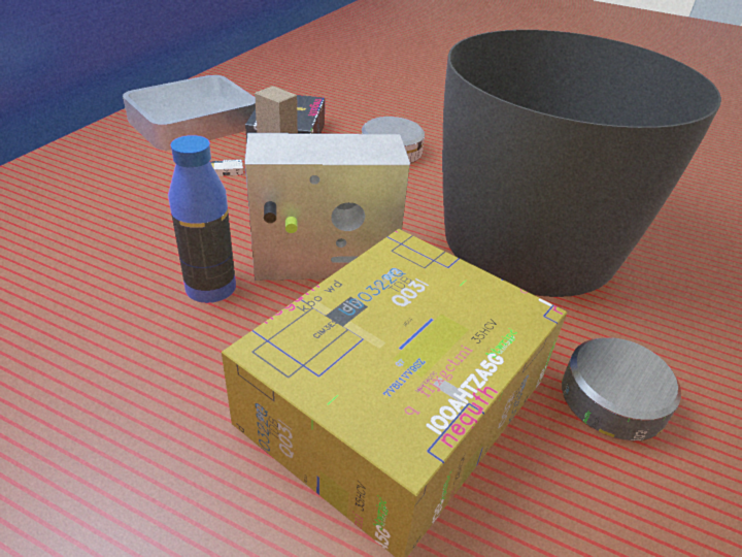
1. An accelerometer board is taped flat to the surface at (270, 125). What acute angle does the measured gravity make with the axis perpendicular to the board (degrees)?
90
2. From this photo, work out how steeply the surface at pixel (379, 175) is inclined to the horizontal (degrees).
90
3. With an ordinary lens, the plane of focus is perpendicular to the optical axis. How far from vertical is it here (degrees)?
39
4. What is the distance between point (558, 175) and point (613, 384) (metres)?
0.171
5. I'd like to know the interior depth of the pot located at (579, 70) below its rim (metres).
0.187
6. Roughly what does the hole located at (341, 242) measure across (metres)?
0.011
